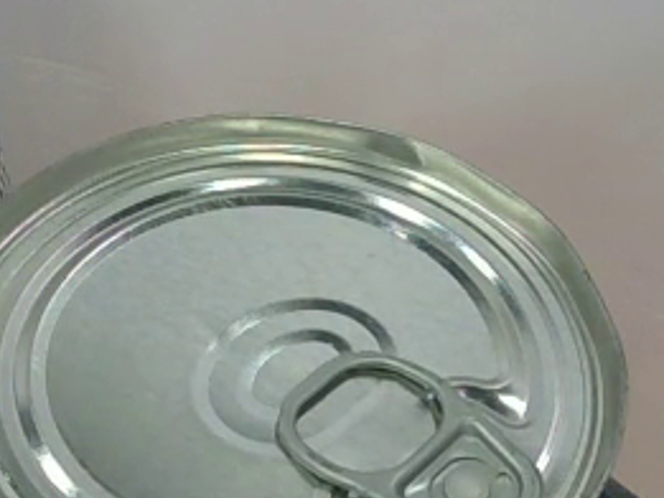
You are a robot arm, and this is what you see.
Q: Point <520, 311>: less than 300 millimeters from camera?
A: Yes
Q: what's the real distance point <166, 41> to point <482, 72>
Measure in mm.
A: 166
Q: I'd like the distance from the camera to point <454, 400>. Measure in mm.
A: 113
